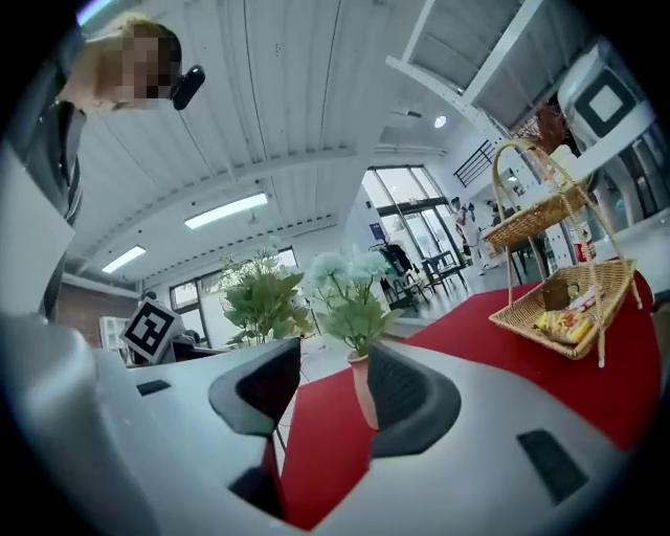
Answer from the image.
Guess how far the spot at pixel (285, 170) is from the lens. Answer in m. 1.81 meters
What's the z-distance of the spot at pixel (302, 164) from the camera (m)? 1.83 meters
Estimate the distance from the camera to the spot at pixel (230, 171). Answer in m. 1.55 meters
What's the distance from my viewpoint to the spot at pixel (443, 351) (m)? 0.31 meters
